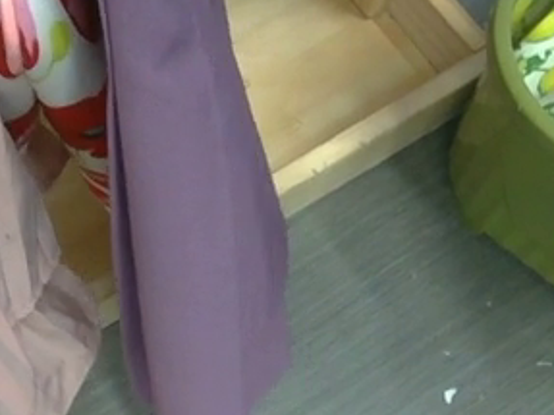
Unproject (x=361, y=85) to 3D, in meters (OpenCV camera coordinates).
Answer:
(0.057, -0.085, 0.629)

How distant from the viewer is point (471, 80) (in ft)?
1.91

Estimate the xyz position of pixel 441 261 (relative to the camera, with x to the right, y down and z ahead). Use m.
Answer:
(0.107, 0.038, 0.586)

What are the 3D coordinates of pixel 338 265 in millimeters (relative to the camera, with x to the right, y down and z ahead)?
(39, 40, 578)

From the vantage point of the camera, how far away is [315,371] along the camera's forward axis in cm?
54.7

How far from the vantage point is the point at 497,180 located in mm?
518

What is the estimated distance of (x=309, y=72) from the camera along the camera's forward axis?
0.63 meters

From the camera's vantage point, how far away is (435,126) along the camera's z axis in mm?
617

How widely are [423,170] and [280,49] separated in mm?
136

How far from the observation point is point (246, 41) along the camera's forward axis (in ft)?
2.09

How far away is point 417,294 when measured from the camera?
57.6cm

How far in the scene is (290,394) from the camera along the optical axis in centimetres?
53.9

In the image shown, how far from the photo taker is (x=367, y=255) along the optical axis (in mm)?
583
